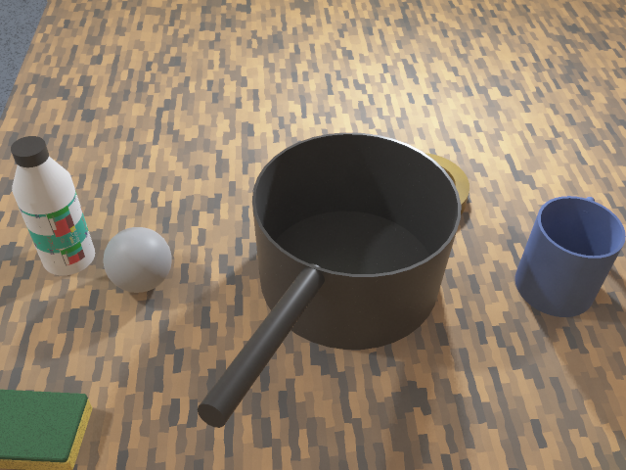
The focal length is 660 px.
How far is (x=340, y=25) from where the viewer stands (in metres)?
1.082

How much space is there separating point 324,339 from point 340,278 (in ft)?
0.327

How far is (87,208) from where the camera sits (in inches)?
30.67

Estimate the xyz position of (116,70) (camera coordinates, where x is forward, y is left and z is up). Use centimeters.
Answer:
(97.7, 28.5, 24.0)

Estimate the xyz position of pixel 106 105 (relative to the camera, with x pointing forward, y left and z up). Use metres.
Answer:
(0.917, 0.283, 0.177)

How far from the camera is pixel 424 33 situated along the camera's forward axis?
1072mm

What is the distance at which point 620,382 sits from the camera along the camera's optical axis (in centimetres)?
62.9

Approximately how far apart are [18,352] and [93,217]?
18.4 centimetres

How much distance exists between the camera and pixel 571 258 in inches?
24.46

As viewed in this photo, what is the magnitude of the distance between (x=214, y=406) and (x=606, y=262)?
1.317 ft

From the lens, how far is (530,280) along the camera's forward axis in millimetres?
676

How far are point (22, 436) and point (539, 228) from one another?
50.1 cm

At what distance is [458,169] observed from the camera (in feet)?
2.636

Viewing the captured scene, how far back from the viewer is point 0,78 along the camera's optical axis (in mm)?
2541

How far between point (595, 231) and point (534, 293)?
92 millimetres

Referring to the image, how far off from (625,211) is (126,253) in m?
0.583

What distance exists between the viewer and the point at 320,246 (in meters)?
0.739

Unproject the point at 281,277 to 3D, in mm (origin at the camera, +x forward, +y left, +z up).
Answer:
(613, 29, -39)
